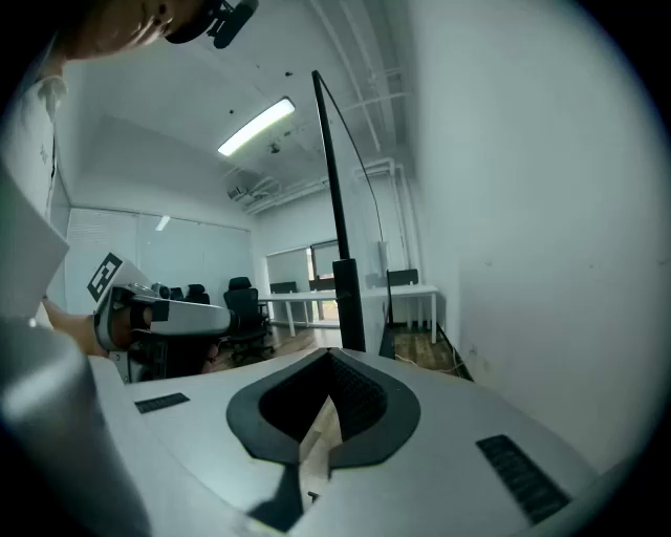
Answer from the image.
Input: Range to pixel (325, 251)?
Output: Around 3031 mm.
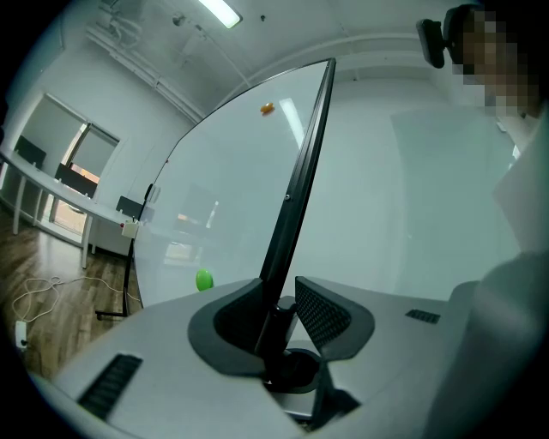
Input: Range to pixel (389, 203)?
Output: Around 534 mm.
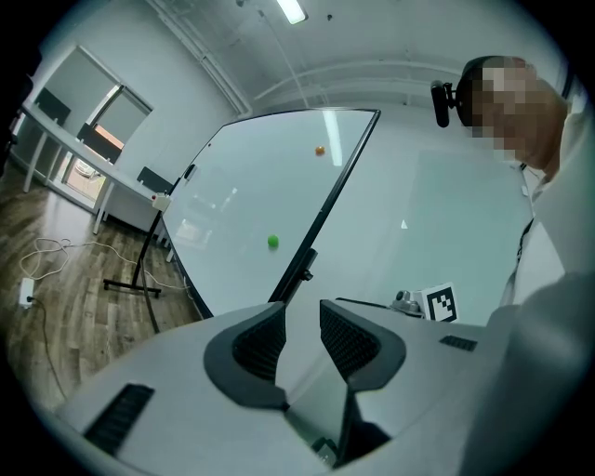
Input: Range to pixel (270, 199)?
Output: Around 402 mm.
